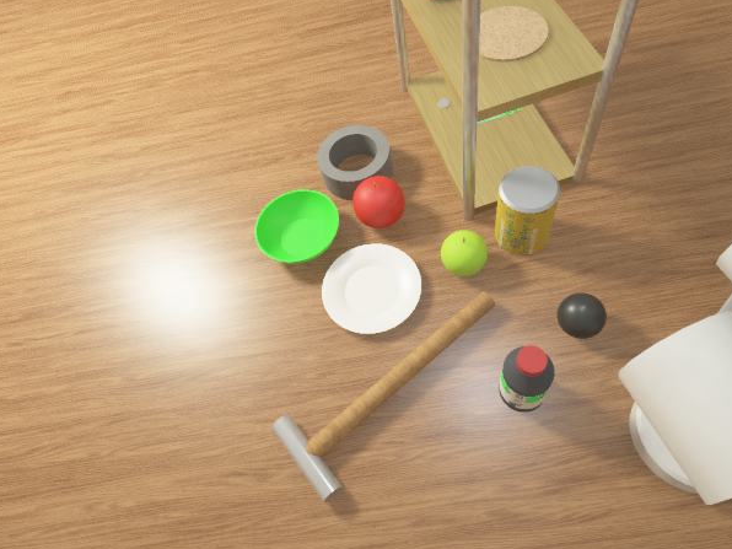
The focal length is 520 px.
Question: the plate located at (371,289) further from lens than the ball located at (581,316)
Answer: Yes

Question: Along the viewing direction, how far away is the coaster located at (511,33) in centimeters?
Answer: 65

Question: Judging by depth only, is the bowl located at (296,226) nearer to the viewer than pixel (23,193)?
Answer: Yes

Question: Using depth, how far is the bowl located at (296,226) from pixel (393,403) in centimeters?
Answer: 32

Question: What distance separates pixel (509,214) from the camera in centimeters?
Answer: 66

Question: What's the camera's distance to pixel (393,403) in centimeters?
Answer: 66

